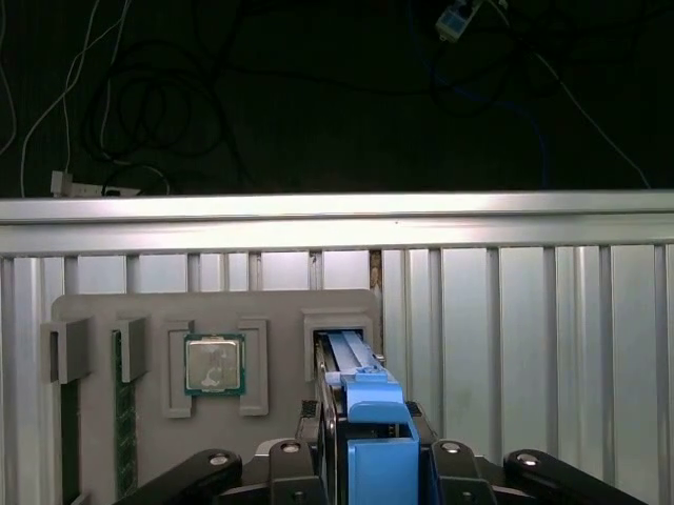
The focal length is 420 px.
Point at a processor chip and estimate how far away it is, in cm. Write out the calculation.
Pixel: (216, 365)
Endpoints: (184, 364), (244, 364)
Span in the image = 244 - 184 = 60 px
Physical span ~ 3.6 cm
Depth = focal length * physical span / span in the image = 420 * 3.6 / 60 = 25.2 cm
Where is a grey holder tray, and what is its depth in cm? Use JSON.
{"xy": [283, 315], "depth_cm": 26.6}
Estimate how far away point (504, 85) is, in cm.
113.1
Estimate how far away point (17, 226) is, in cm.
26.8
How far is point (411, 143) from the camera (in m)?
1.12
